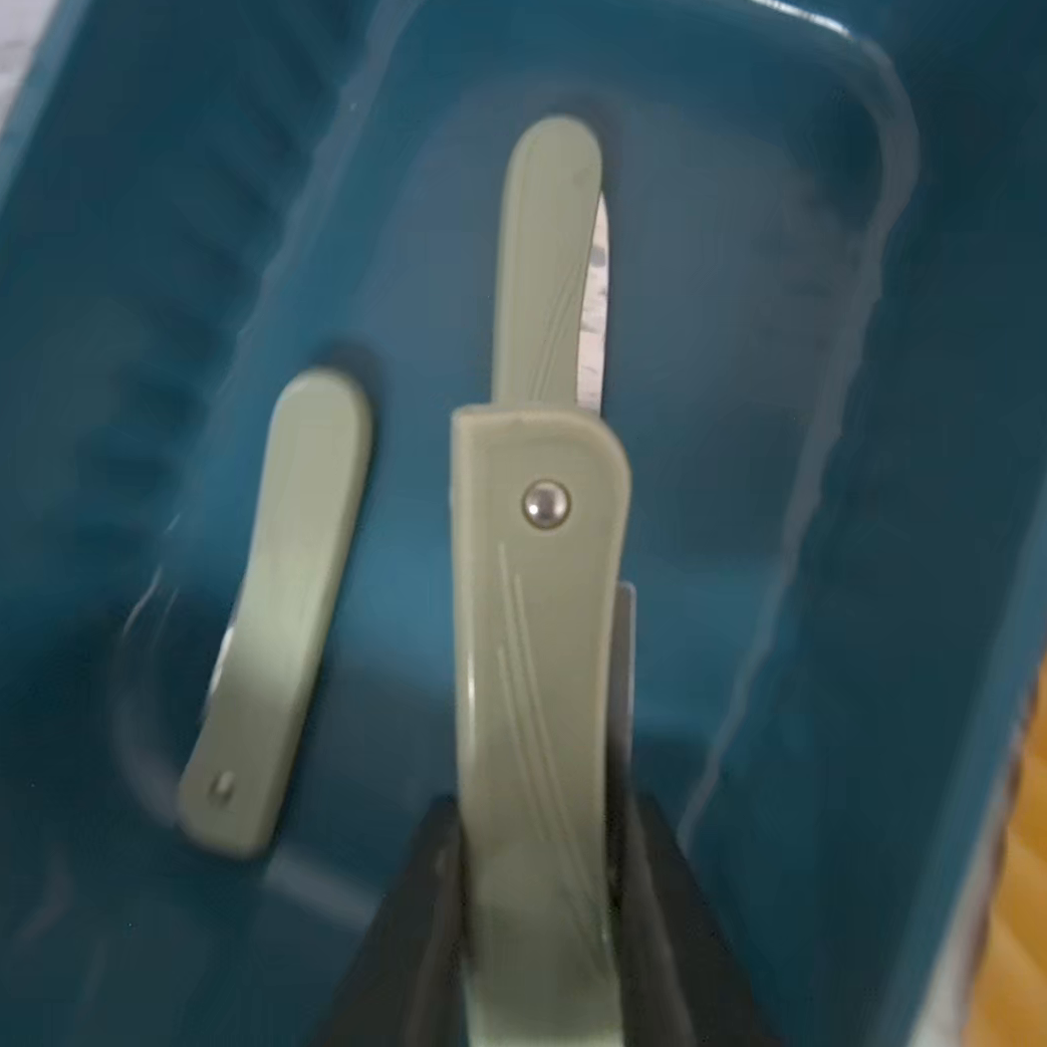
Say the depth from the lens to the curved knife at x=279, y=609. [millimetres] 149
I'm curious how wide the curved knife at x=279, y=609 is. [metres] 0.021
